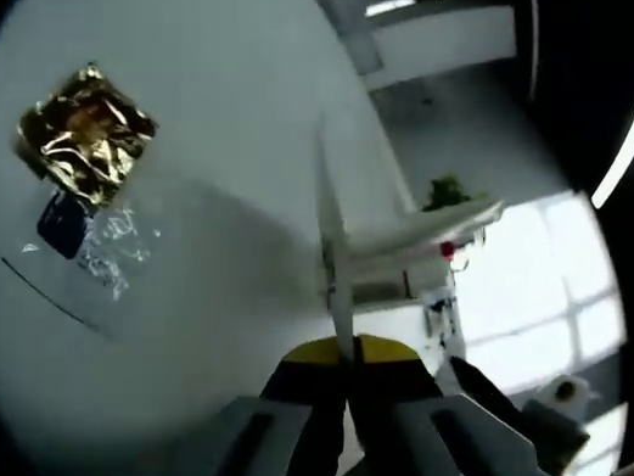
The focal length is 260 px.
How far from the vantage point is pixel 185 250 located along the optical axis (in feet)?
0.41

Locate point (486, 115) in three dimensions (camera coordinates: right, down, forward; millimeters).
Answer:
(1927, -1415, 2266)

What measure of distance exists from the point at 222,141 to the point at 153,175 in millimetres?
67

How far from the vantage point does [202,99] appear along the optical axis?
0.15 m

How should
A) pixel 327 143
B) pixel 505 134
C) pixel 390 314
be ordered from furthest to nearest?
pixel 505 134 → pixel 390 314 → pixel 327 143

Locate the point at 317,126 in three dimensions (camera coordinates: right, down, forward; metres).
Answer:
(-0.002, -0.160, 0.348)

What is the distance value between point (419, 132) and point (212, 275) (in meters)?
3.02

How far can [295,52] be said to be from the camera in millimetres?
336

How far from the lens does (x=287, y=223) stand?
221 millimetres

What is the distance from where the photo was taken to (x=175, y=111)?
13.0 centimetres

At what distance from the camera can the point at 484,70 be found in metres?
2.40

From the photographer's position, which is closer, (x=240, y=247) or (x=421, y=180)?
(x=240, y=247)

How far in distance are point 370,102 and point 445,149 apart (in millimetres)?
1855

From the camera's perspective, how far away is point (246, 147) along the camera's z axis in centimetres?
19.2

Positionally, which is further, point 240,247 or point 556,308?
point 556,308

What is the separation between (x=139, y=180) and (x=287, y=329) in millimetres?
142

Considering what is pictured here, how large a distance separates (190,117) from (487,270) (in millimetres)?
2419

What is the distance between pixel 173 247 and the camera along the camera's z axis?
11.8cm

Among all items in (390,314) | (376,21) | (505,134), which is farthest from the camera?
(505,134)

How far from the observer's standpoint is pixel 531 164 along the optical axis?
74.87 inches

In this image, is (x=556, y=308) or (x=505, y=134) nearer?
(x=556, y=308)

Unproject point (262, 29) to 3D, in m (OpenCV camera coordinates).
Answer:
(-0.080, -0.266, 0.249)

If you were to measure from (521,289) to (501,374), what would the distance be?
779 millimetres
